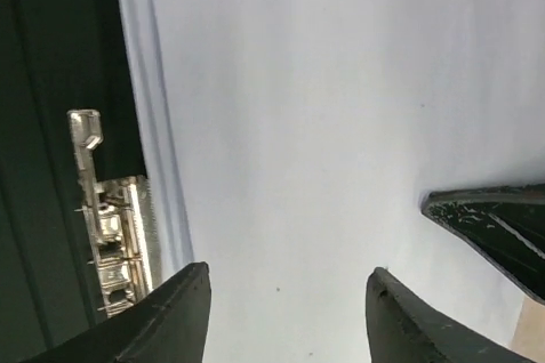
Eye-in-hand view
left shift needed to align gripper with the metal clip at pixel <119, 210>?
yes
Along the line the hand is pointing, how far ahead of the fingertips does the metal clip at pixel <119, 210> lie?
6.3 cm
